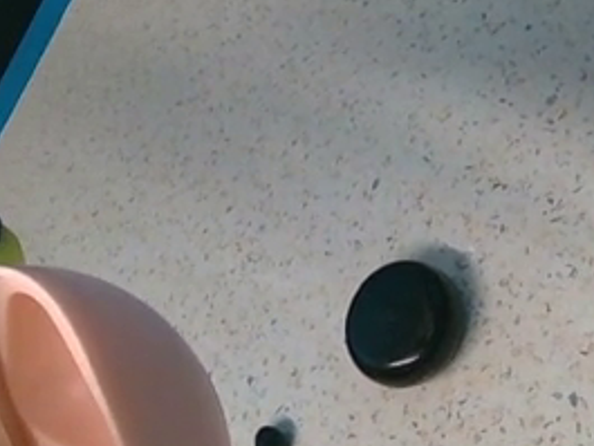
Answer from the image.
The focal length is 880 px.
Q1. Tell me the distance between the spot at pixel [189, 158] and the spot at pixel [413, 133]. (Unit: metres)
A1. 0.156 metres

Q2. Between the spot at pixel [409, 81] and the spot at pixel [124, 276], what's the distance? (Unit: metres)
A2. 0.201 metres

Q3. What distance is there between the spot at pixel [415, 265] and the spot at pixel [337, 319]? (Unit: metres)
A3. 0.054 metres

Q4. Find the distance between the spot at pixel [409, 81] and the camera. (Unit: metres)
A4. 0.400 metres

Q5. Compute the depth of the spot at pixel [144, 254] in camera coordinates. (Unit: metres)
A5. 0.490 metres

